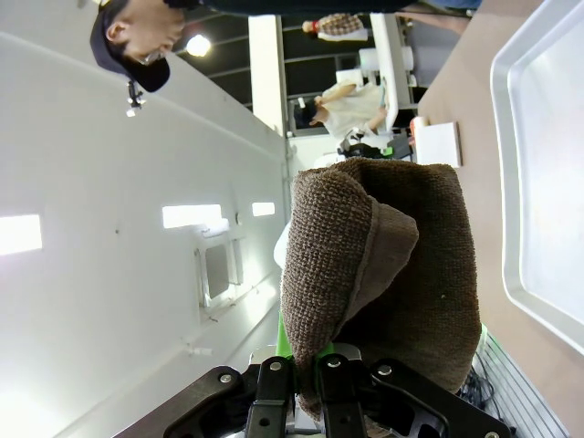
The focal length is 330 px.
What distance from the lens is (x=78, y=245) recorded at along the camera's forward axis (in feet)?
5.617

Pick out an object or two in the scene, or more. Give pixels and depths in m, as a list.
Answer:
- metal tray (548, 183): 0.329 m
- folded brown cloth (392, 264): 0.110 m

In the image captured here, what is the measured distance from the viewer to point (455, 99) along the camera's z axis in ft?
2.219

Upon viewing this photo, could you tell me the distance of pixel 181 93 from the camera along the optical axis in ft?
9.598

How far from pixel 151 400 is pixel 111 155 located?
5.917 feet

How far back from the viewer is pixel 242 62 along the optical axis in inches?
222.32

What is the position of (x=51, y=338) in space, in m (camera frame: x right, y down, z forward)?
(-1.303, 0.610, 1.399)

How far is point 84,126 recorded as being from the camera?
5.808ft

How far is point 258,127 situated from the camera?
500.7cm

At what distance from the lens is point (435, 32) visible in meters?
2.646

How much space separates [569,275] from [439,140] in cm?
52.9

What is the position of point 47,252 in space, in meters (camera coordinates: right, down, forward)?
(-1.329, 0.145, 1.470)

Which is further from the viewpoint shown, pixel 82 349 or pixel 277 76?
pixel 277 76

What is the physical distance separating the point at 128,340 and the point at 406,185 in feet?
7.773

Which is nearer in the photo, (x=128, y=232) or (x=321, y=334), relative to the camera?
(x=321, y=334)

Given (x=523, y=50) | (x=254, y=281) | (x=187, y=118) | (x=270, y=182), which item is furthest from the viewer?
(x=270, y=182)

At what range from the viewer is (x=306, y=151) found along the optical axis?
19.376 ft

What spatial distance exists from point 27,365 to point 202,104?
296.1 centimetres
